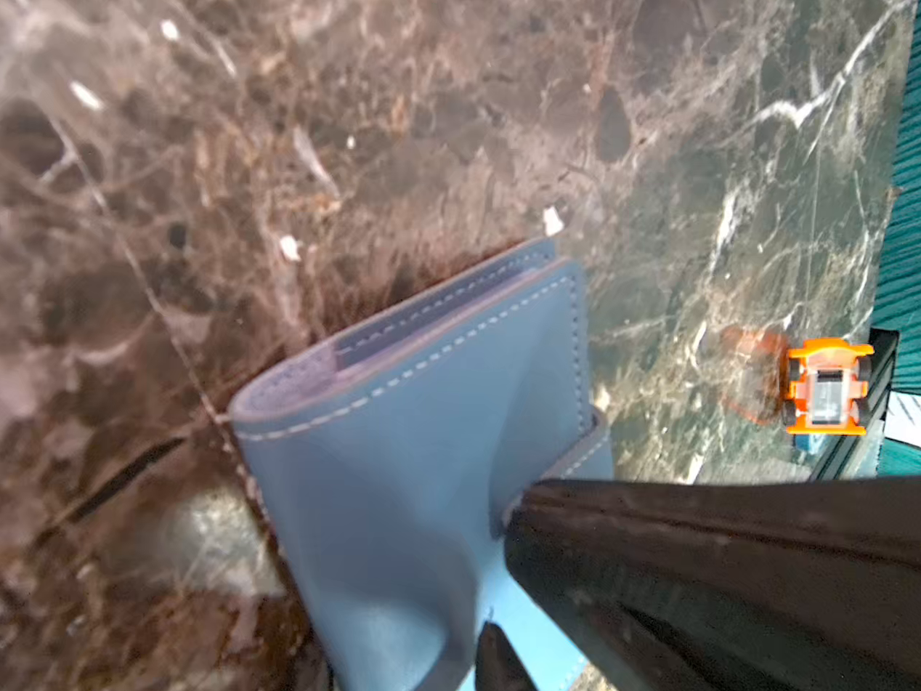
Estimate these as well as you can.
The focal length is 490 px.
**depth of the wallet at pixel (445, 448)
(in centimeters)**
7.9 cm.

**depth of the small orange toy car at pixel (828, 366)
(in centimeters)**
22.4 cm.

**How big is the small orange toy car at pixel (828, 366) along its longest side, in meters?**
0.045 m.

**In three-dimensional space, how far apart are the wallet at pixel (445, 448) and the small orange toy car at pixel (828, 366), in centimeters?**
24.0 cm.

